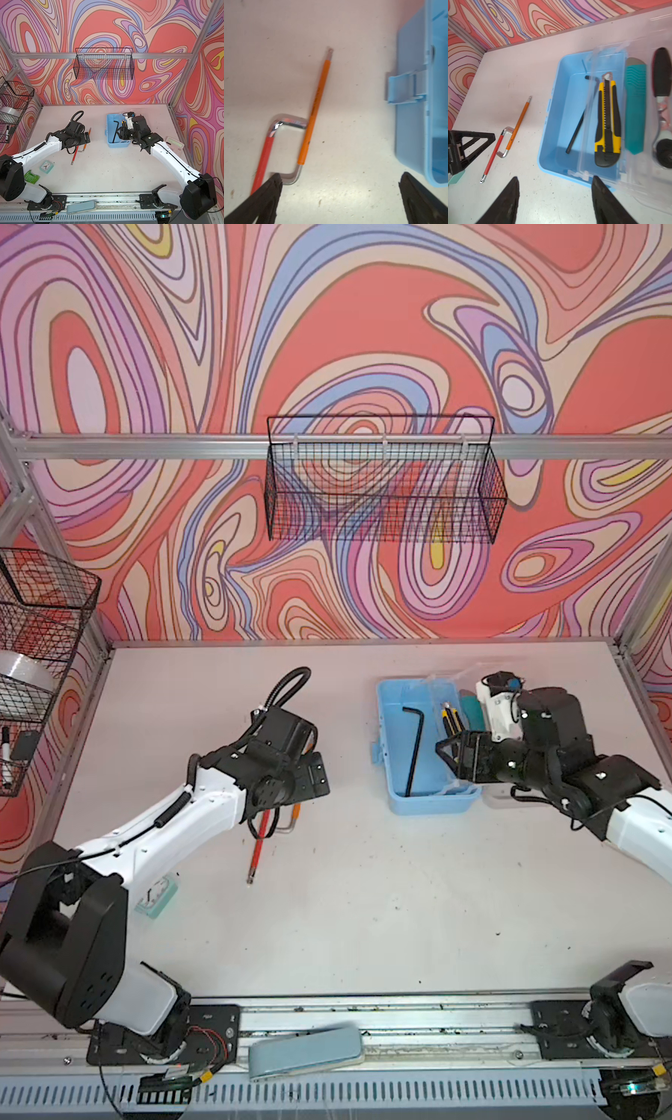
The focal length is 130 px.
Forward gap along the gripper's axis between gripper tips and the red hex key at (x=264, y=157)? 6.8 centimeters
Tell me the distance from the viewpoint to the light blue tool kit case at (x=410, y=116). 20.3 centimeters
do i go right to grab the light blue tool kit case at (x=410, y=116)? yep
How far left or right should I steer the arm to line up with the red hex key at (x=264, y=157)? left by 10.3 centimeters
